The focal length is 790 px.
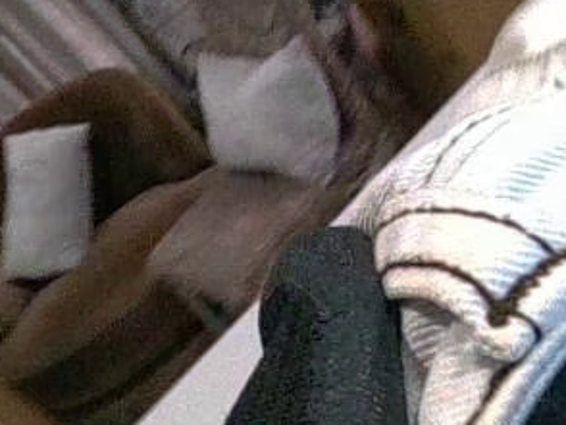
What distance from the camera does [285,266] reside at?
8.2 cm

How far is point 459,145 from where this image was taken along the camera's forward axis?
8.5 cm

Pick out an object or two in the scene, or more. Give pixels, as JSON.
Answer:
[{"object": "brown armchair", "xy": [76, 302]}]

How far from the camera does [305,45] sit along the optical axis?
1020 millimetres

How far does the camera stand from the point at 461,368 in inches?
2.36

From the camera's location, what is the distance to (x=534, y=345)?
5.7 cm

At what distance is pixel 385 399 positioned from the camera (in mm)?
61
